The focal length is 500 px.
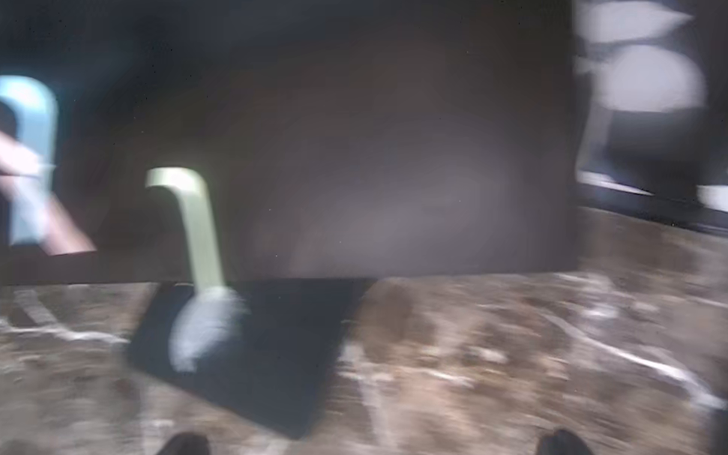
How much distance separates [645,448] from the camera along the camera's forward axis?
431mm

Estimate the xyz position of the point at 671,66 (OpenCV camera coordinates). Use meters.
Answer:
(0.248, -0.122, 0.393)

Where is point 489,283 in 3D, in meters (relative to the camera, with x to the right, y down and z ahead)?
(0.129, 0.051, 0.528)

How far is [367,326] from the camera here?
0.545 meters

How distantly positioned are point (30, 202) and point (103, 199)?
5.3cm

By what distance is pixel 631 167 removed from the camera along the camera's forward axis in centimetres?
51.2

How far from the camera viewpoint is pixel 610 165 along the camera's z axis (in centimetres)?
52.4

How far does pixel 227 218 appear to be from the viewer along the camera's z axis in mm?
267

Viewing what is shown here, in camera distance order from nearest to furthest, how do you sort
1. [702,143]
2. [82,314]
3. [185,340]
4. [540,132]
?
1. [540,132]
2. [702,143]
3. [185,340]
4. [82,314]

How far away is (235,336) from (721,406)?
1.501 ft

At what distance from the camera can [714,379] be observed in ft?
1.433

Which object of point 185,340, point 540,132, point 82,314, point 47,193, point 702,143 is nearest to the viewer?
point 540,132

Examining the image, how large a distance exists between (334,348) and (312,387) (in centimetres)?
4.1

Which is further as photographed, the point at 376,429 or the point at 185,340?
the point at 185,340

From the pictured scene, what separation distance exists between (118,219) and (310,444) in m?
0.309

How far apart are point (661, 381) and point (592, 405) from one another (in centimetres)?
6.1

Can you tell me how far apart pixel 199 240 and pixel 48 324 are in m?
0.504

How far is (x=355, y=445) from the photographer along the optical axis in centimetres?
49.9

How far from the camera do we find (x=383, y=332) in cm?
53.7

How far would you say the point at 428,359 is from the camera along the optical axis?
0.513 m

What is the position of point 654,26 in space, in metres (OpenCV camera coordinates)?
(0.222, -0.144, 0.370)

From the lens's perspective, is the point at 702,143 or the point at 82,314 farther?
the point at 82,314
